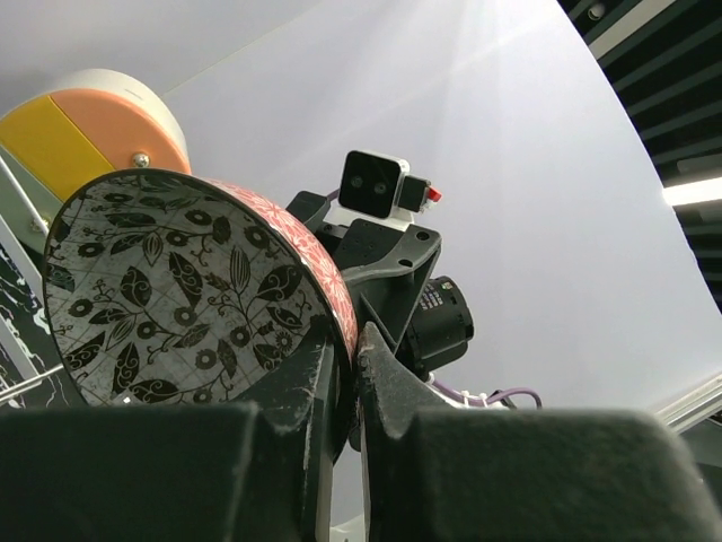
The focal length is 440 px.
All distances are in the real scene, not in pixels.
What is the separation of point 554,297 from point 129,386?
0.814 meters

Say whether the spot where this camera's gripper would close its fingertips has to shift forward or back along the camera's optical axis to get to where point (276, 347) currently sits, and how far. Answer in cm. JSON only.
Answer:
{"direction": "forward", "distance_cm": 2.9}

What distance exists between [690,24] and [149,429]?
7.841 feet

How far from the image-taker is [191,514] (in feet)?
0.096

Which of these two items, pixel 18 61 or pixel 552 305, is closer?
pixel 18 61

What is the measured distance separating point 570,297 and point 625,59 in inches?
70.49

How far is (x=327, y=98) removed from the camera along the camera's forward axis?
2.706 feet

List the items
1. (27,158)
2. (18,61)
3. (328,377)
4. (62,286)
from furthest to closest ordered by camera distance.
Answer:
1. (18,61)
2. (27,158)
3. (62,286)
4. (328,377)

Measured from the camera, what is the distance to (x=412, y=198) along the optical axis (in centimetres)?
31.1

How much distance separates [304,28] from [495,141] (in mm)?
415

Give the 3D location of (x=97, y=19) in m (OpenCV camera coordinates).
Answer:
(-0.341, -0.340, 0.584)

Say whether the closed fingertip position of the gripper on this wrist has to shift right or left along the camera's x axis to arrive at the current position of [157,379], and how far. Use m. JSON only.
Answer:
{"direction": "left", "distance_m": 0.079}

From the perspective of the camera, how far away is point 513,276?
83.8 centimetres

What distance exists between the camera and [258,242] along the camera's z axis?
0.165 meters

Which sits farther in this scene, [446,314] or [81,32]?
[81,32]

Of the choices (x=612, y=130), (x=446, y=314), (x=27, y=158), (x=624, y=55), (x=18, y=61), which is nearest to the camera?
(x=446, y=314)

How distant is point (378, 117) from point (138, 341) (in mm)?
730

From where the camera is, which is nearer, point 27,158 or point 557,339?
point 27,158

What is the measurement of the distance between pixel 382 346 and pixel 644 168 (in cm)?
91.8

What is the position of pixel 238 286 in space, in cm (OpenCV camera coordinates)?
(-4.6, 0.5, 17.7)

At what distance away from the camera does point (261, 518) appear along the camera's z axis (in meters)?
0.040

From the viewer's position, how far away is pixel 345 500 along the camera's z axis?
860mm

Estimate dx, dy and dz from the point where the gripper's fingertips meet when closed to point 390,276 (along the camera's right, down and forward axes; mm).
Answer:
(21, -18, 76)

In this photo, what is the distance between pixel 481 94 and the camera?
32.21 inches

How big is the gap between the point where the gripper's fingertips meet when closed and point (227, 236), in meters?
0.059

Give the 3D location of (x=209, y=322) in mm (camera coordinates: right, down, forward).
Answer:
(-60, 20, 184)

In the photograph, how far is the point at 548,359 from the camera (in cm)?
84.9
